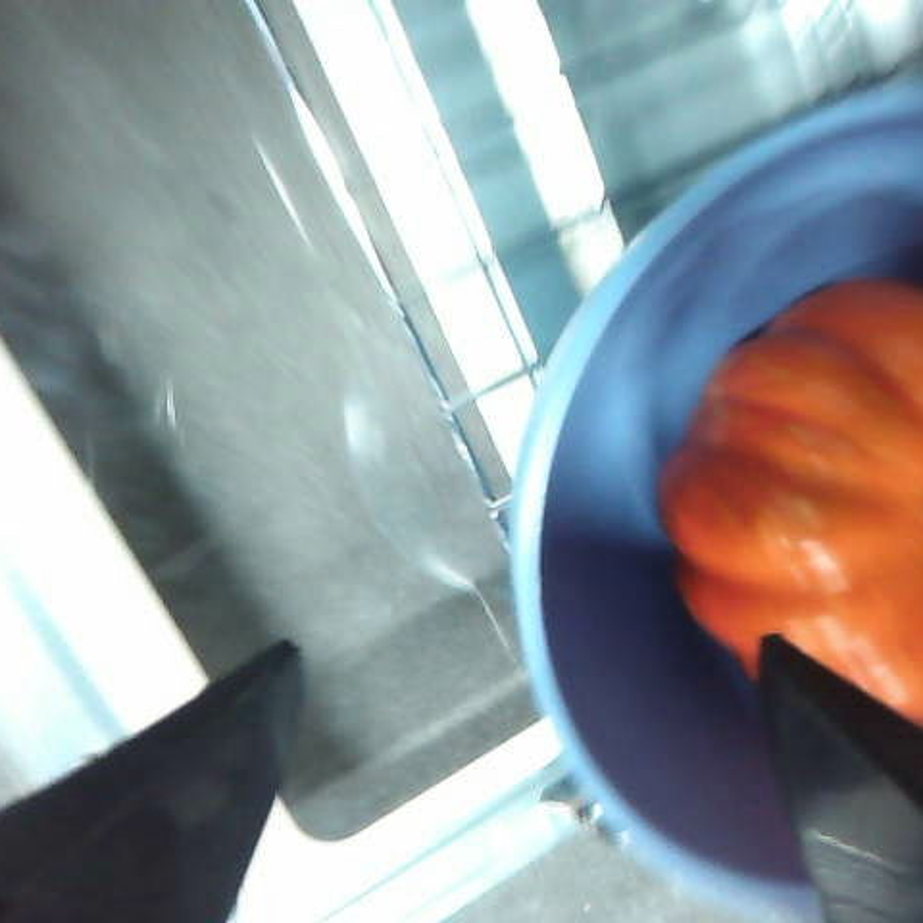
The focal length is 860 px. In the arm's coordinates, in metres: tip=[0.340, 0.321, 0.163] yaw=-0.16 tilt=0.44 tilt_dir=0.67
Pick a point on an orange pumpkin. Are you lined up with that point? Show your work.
Orange pumpkin: pixel (879, 500)
Where the gripper would land: (389, 535)
Gap right in the image: about 0.079 m
Gap up in the image: about 0.020 m
Image right, in the arm's axes = (cos(yaw), sin(yaw)) = (cos(-0.16), sin(-0.16)) = (0.987, -0.159)
Image up, in the arm's axes = (-sin(yaw), cos(yaw)) = (0.159, 0.987)
Move = gap right * image right + gap up * image up = 0.079 * (0.987, -0.159) + 0.020 * (0.159, 0.987) = (0.081, 0.007) m
Target = tip + move = (0.340, 0.321) + (0.081, 0.007) = (0.421, 0.328) m
Length of the move = sqrt(0.081^2 + 0.007^2) = 0.081 m
Lined up (within 0.02 m)? 0.081 >= 0.02, so no
